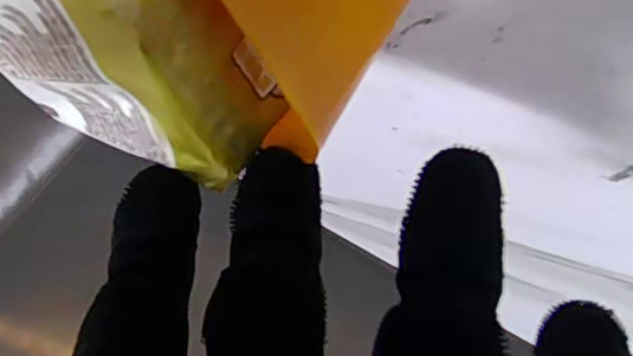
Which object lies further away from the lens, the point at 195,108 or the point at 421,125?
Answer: point at 421,125
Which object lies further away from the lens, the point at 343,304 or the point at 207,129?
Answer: point at 343,304
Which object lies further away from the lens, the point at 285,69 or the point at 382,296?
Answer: point at 382,296
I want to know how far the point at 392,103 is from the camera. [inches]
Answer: 9.1
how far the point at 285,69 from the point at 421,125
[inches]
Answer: 5.0
